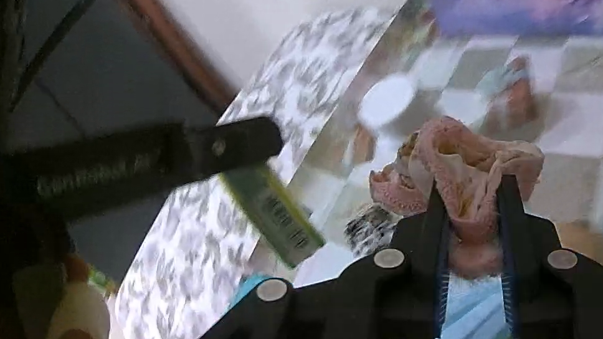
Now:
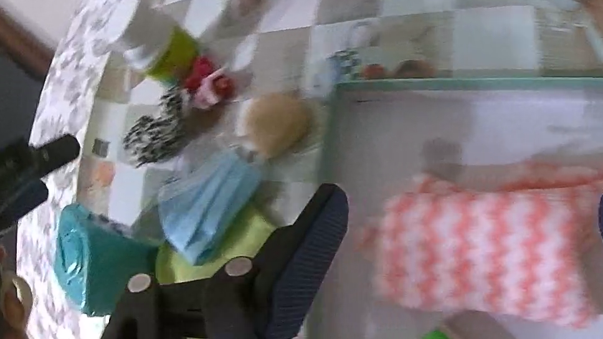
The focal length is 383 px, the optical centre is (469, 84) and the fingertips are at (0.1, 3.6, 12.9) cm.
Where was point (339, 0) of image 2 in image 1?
out of view
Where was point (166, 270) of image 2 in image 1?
out of view
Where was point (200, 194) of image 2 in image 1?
[466, 314]
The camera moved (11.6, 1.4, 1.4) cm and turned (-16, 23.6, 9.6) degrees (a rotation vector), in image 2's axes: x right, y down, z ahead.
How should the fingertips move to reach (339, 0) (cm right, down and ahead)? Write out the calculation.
Same point in image 1: out of view, so can't triangulate
Depth by eye ~ 31.2 cm
Right of the camera ~ -11.3 cm
Down from the camera ~ -7.2 cm
From the fingertips = (right, down, depth) - fingertips = (-11.3, -7.2, 31.2) - (0.1, 3.6, 12.9) = (-11.4, -10.8, 18.3) cm
If I closed now, would that point be between the fingertips? no
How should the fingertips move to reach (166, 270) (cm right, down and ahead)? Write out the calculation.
Same point in image 1: out of view, so can't triangulate
Depth by eye ~ 18.7 cm
Right of the camera ~ -22.0 cm
Down from the camera ~ 13.5 cm
From the fingertips = (right, down, depth) - fingertips = (-22.0, 13.5, 18.7) - (0.1, 3.6, 12.9) = (-22.1, 9.9, 5.8) cm
If I closed now, would that point be between the fingertips? no
